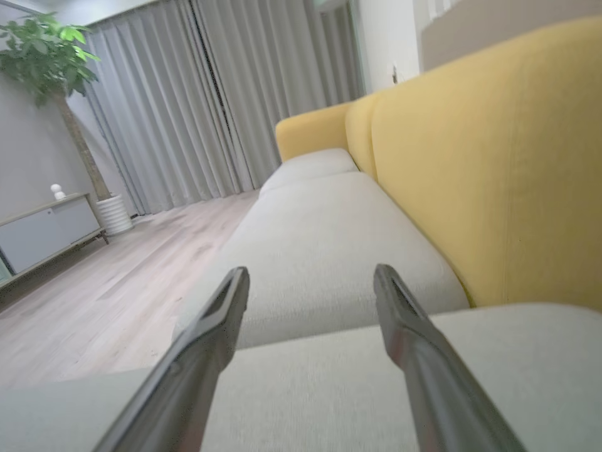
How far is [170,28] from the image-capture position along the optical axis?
3.27m

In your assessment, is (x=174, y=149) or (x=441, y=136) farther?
(x=174, y=149)

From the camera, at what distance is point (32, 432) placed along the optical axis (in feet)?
1.10

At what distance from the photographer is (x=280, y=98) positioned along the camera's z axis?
345.8 cm

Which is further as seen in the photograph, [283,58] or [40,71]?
[283,58]

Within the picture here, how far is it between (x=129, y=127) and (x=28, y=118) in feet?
3.22

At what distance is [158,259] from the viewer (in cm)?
208.4

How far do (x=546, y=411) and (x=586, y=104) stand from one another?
14.06 inches

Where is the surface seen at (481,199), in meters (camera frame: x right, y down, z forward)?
(0.276, -0.041, 0.465)

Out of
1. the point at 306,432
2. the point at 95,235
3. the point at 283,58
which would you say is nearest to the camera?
the point at 306,432

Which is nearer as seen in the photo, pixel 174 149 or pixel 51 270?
pixel 51 270

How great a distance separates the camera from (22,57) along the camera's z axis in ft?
8.53

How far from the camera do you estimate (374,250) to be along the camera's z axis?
0.62 metres

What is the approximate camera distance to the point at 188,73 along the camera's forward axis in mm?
3397

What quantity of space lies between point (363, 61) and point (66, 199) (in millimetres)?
2892

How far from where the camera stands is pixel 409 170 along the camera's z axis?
33.24 inches

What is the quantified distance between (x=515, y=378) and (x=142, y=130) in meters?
4.06

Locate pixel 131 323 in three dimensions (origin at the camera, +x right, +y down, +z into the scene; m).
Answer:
(-0.743, 0.427, 1.323)

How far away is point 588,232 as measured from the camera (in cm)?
40.6

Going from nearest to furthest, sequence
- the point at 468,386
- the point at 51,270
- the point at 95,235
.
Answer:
the point at 468,386 < the point at 51,270 < the point at 95,235

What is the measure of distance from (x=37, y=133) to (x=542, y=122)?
3.64 m

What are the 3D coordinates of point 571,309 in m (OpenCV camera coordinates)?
(0.338, 0.104, 0.360)

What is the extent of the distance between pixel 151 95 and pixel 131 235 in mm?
1583
